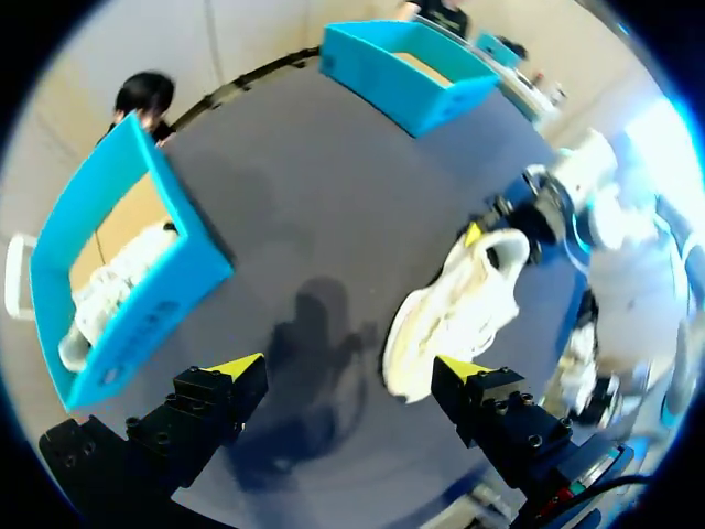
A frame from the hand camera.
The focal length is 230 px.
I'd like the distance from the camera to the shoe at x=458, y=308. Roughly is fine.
10 inches.
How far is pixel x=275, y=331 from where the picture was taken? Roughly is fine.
12 inches.
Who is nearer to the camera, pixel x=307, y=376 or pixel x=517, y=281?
Pixel x=307, y=376.
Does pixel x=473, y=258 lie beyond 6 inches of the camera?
Yes.
